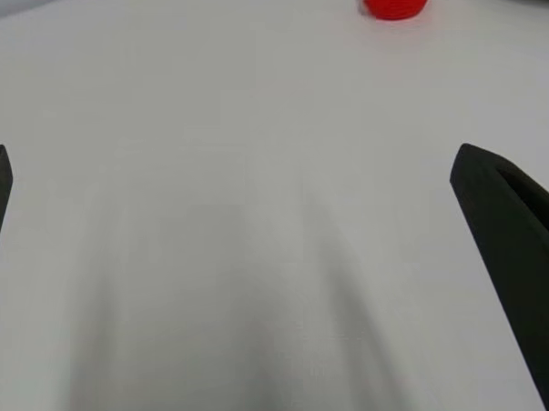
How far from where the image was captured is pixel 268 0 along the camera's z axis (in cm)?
48.8

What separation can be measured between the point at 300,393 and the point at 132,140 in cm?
21.1

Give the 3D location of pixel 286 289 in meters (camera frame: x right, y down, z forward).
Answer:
(0.004, 0.037, 0.266)

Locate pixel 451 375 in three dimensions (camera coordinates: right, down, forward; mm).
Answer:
(63, 62, 225)

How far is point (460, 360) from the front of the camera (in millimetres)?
229

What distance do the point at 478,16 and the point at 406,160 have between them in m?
0.153

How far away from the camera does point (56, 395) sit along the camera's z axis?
24.3cm

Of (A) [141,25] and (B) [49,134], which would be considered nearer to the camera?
(B) [49,134]

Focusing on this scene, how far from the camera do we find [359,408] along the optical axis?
0.723ft

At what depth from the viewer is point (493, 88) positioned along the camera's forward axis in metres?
0.346

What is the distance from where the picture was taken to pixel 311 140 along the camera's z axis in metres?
0.340

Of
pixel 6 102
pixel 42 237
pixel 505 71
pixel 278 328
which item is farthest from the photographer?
pixel 6 102

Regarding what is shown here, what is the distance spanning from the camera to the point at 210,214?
31.0 cm

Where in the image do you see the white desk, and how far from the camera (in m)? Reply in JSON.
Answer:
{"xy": [196, 93], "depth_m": 0.401}

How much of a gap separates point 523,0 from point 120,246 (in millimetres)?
312

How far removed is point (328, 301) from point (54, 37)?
0.403 meters

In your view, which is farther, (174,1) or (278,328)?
(174,1)

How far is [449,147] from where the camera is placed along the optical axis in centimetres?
31.6
